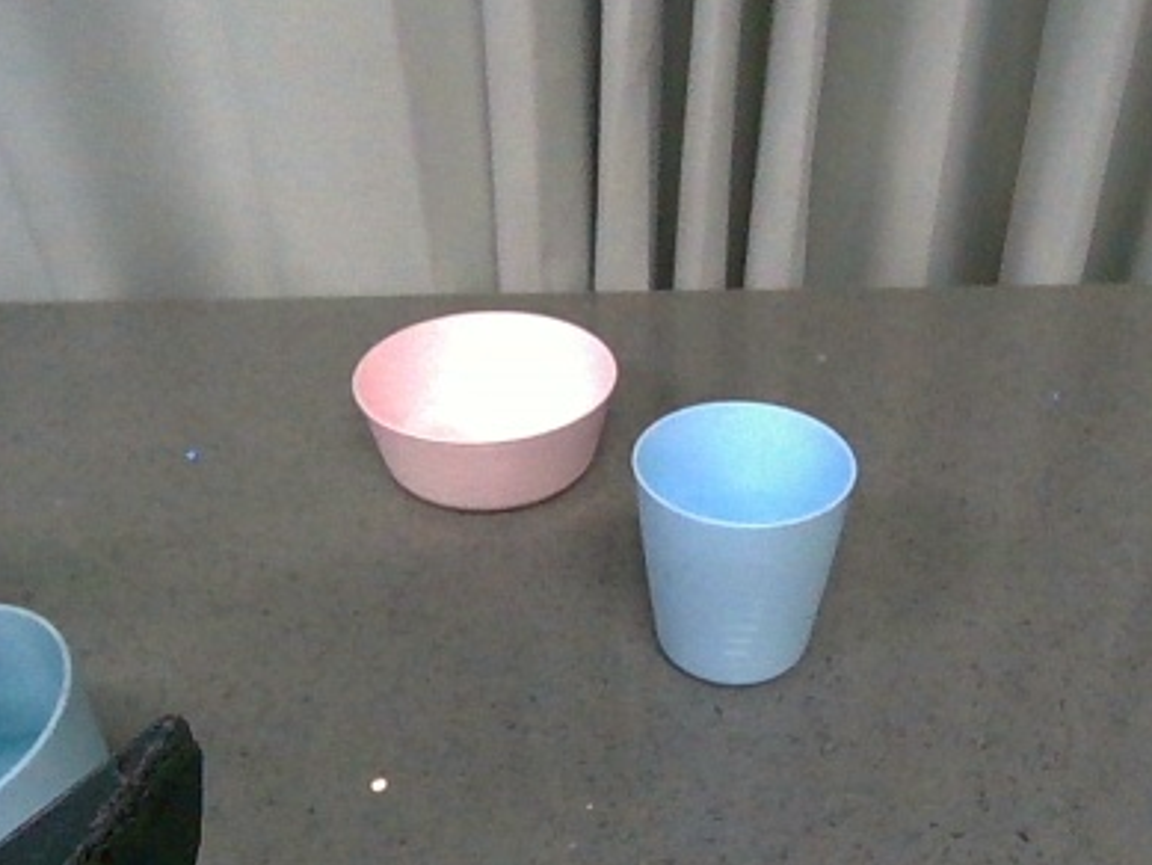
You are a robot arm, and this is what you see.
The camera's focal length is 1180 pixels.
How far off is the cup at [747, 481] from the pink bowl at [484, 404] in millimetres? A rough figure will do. around 190 mm
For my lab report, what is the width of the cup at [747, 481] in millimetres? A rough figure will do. around 65 mm
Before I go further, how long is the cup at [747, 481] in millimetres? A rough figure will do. around 102 mm
